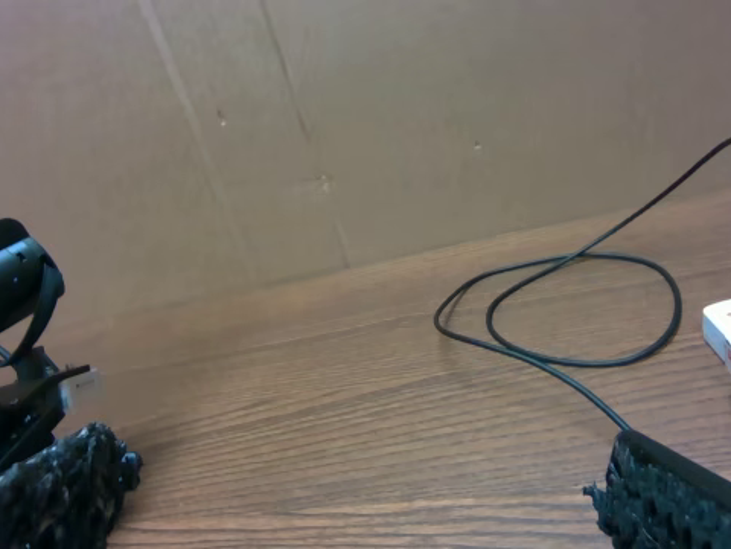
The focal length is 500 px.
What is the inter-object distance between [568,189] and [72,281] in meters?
0.705

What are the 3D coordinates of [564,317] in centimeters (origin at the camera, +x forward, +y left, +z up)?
(41.7, -16.9, -3.7)

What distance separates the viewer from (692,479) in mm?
71

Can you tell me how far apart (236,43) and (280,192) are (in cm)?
17.7

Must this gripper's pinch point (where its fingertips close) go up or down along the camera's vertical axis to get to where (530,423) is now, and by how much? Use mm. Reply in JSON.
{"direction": "down", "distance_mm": 65}

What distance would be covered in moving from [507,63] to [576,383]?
0.349 meters

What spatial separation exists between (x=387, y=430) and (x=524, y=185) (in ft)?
1.124

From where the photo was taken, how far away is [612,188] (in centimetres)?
55.3

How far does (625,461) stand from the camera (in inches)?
3.48

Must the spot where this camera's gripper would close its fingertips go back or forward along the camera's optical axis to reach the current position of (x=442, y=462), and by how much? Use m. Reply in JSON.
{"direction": "forward", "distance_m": 0.228}

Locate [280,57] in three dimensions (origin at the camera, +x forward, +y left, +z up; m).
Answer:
(0.556, 0.095, 0.245)

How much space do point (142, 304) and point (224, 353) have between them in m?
0.261

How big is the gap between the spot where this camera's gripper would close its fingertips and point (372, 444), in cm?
27.7

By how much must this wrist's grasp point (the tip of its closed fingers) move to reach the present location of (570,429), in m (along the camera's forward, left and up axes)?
(0.218, -0.130, -0.064)

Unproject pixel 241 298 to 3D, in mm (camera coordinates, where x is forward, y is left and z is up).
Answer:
(675, 169, -32)

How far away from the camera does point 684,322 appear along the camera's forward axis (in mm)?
365

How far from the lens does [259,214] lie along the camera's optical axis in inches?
25.31

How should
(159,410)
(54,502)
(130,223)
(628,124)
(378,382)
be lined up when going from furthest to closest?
(130,223) > (628,124) > (159,410) > (378,382) > (54,502)

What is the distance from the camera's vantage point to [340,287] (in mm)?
608

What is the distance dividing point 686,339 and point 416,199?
330mm

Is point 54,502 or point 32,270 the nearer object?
point 54,502

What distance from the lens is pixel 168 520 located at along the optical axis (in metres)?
0.353

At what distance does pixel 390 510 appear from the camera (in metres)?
0.303

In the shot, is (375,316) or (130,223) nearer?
(375,316)

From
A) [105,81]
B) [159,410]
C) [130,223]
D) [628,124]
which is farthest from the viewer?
[130,223]

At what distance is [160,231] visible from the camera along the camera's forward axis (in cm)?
67.9
